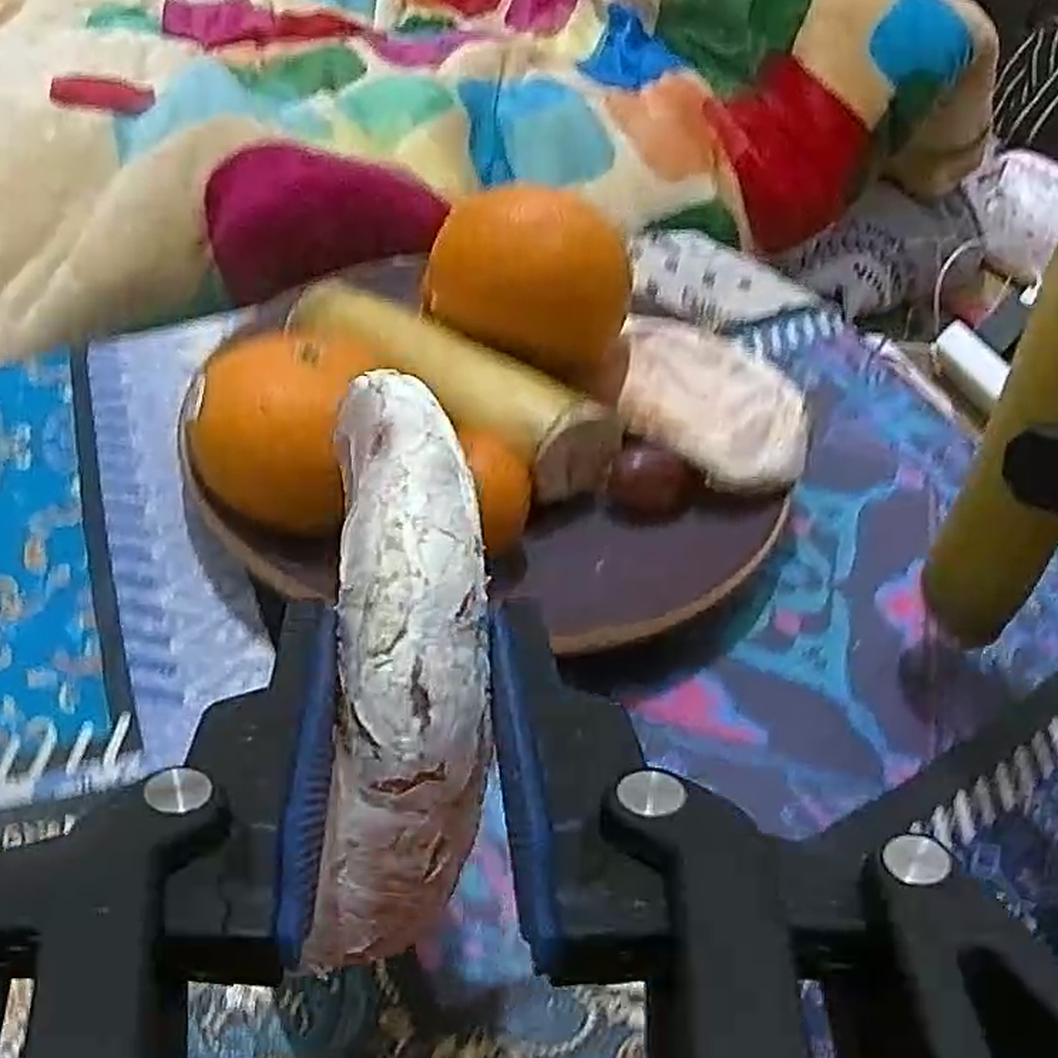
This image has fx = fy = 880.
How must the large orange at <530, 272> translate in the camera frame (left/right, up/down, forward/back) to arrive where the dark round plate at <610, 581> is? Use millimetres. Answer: right by 20, down by 89 and back by 23
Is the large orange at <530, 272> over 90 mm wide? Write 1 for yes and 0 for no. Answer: 0
